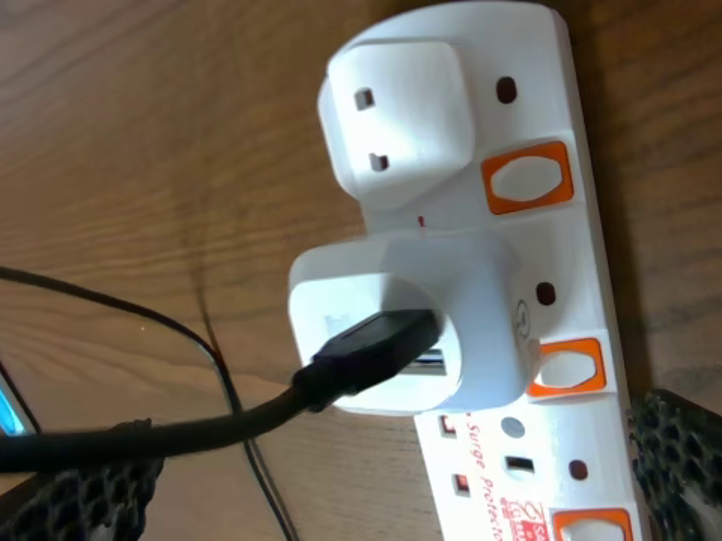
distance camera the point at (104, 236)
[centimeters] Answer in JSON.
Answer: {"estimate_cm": 30.0}
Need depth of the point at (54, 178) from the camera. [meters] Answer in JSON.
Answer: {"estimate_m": 0.314}
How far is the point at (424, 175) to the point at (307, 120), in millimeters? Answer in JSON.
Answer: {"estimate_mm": 74}
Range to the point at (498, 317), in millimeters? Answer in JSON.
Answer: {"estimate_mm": 109}
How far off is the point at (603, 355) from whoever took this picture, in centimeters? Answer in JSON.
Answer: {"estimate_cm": 13.4}
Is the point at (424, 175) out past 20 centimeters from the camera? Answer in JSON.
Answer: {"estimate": false}
